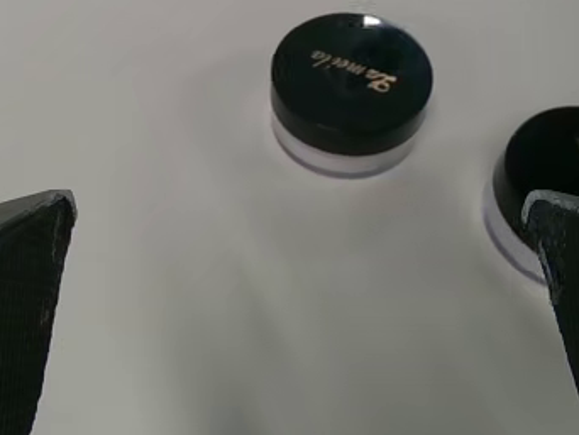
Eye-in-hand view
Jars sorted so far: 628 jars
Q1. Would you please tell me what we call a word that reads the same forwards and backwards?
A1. A palindrome

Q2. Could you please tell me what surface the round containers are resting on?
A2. The round containers are resting on a plain, light-coloured surface.

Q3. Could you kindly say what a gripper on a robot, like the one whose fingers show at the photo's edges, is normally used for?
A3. A gripper is normally used for grasping and holding objects.

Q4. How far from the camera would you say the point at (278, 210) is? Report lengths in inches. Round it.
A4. About 9 inches from the camera.

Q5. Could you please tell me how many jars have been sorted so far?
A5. So far, 628 jars have been sorted.

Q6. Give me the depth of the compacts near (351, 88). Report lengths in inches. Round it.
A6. Estimated at 8 inches.

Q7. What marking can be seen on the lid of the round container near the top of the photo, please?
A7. Gold cursive lettering

